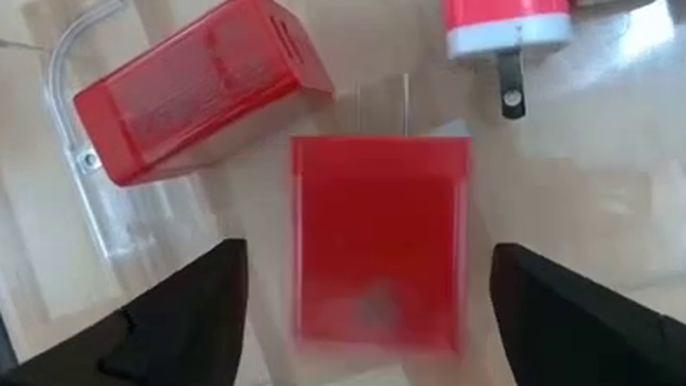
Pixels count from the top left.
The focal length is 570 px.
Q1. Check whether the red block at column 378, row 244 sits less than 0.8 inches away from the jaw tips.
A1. No

